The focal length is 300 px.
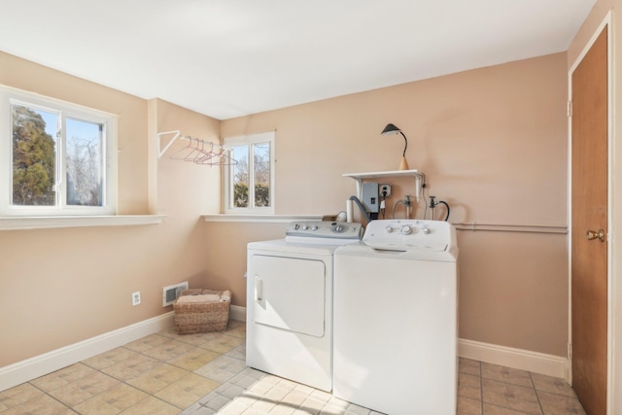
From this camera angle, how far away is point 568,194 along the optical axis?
79.6 inches

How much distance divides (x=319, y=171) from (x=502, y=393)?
7.09 feet

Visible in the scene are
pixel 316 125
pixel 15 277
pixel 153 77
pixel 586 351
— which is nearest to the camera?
pixel 586 351

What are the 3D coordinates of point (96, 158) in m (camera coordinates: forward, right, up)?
(2.55, -1.82, 0.41)

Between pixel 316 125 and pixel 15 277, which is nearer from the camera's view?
pixel 15 277

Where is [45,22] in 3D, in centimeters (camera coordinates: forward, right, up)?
(170, -151, 105)

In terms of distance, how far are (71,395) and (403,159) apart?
9.11 ft

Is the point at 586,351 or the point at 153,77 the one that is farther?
the point at 153,77

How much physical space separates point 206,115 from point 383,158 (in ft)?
6.76

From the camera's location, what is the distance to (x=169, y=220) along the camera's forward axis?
2.99 metres

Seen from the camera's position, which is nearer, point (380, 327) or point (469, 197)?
point (380, 327)

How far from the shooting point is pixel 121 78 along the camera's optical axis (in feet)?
7.95

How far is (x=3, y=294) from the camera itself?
1938 mm

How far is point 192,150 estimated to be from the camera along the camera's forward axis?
322 cm

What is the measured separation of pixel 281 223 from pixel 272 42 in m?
1.63

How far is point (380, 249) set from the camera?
5.95 feet

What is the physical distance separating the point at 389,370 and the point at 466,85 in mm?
2106

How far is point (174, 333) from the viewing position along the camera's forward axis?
9.20ft

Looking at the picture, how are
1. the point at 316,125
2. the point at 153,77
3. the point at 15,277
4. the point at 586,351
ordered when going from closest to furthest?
the point at 586,351
the point at 15,277
the point at 153,77
the point at 316,125

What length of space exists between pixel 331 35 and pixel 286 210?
171 cm

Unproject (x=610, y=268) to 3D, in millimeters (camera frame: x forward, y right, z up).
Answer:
(1407, 1406, -287)

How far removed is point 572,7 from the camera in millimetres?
1590

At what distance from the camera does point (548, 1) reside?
1547 mm
